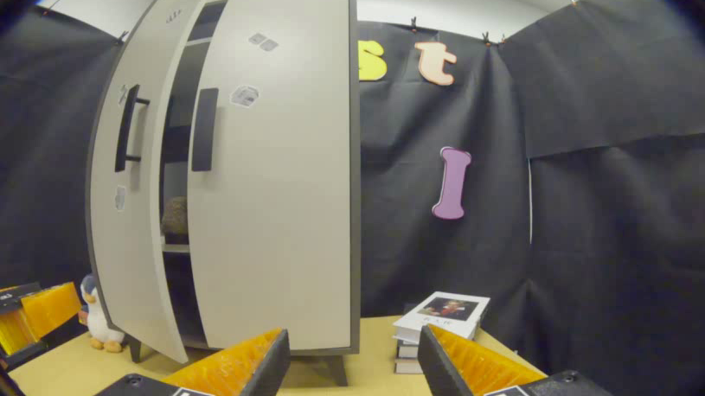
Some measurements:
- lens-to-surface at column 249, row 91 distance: 38 centimetres
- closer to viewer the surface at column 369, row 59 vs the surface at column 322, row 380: The surface at column 322, row 380
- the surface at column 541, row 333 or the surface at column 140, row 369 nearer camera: The surface at column 140, row 369
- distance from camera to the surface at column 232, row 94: 38 centimetres
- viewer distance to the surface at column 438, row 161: 96 centimetres
